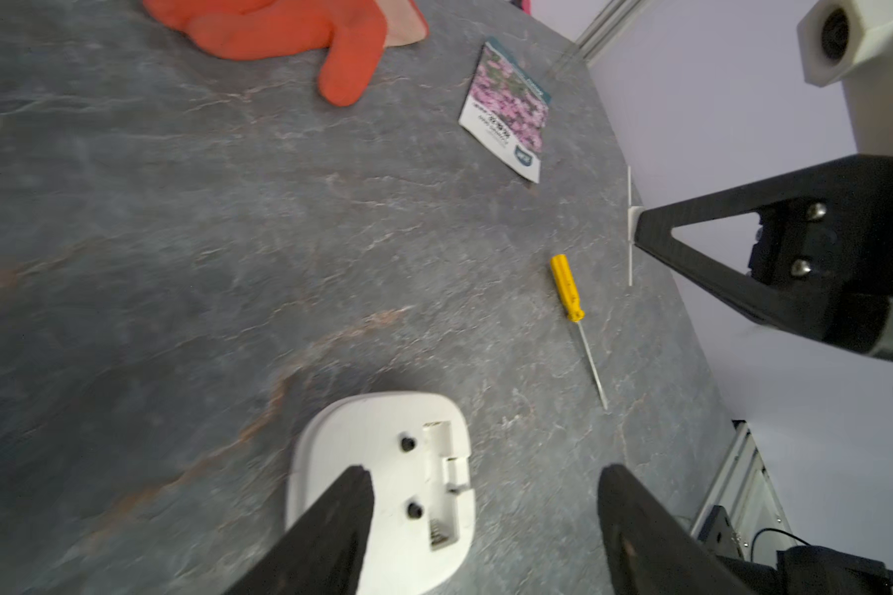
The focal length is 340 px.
Input: Operator question: how far should I jog the arm left/right and up/down to center on the seed packet @ [504, 113] (centimeters)? Format: JSON Count right and down as positive.
Output: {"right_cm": 2.8, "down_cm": -8.7}
Input: Distance, please: fingertips to the yellow screwdriver @ [566, 288]. Give it in centimeters. Format: JSON
Output: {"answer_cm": 27.4}
Input: how far forward along the gripper's axis is the seed packet @ [504, 113] relative to the finger tips
Give it in centimeters. Format: JSON
Output: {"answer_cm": 37.2}
